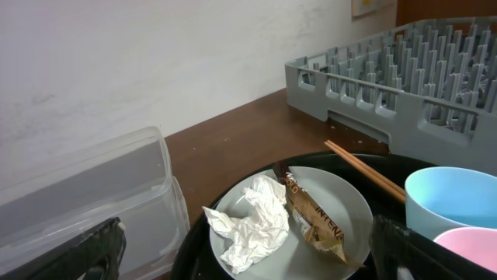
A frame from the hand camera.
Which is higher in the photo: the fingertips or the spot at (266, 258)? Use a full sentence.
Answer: The fingertips are higher in the photo.
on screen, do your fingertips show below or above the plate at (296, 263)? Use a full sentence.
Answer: The fingertips appear above the plate at (296, 263) in the image.
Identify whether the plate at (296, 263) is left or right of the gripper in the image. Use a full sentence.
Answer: To bring the tool in line with the plate, nudge it right.
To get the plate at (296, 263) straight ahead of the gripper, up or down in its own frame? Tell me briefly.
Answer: Shift down.
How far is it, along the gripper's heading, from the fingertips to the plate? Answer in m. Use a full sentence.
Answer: The along-axis distance from the fingertips to the plate works out to 0.110 m.
